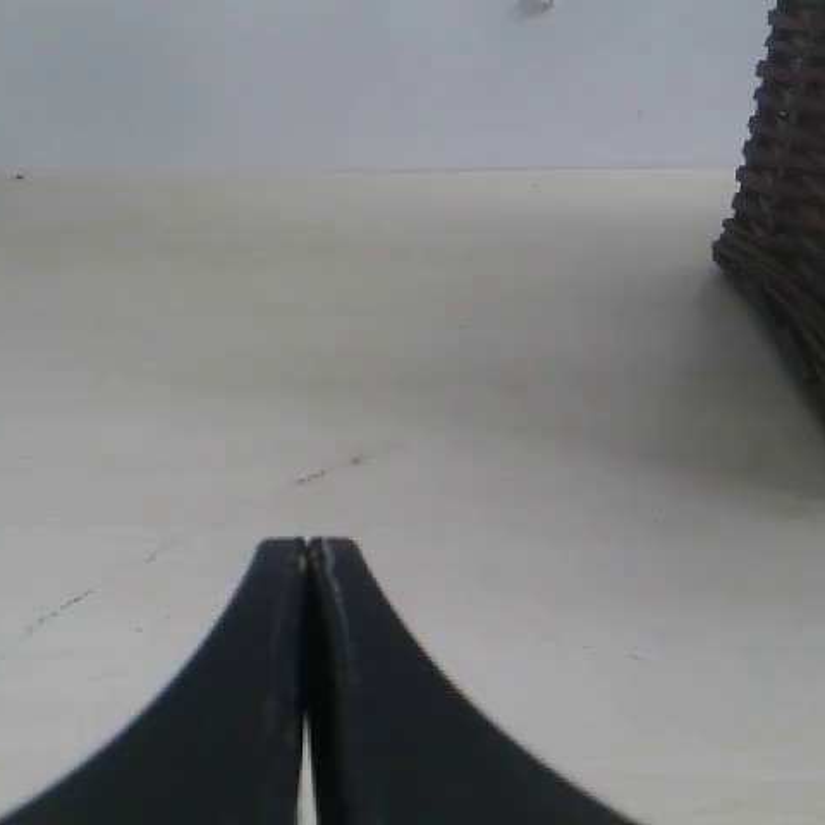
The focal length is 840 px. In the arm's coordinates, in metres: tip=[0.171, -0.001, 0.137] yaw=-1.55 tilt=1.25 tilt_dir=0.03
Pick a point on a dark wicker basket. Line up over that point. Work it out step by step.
Dark wicker basket: pixel (806, 205)
Where the gripper would land: below the image
Gap right in the image ≈ 0.258 m
Gap up in the image ≈ 0.329 m
Image right, in the arm's axes = (cos(yaw), sin(yaw)) = (cos(-1.55), sin(-1.55)) = (0.021, -1.000)
Image up, in the arm's axes = (-sin(yaw), cos(yaw)) = (1.000, 0.021)
Move = gap right * image right + gap up * image up = 0.258 * (0.021, -1.000) + 0.329 * (1.000, 0.021) = (0.334, -0.251) m
Target = tip + move = (0.171, -0.001) + (0.334, -0.251) = (0.505, -0.252) m
Distance to move = sqrt(0.334^2 + (-0.251)^2) = 0.418 m
Lined up already (within 0.02 m)? 0.418 >= 0.02, so no
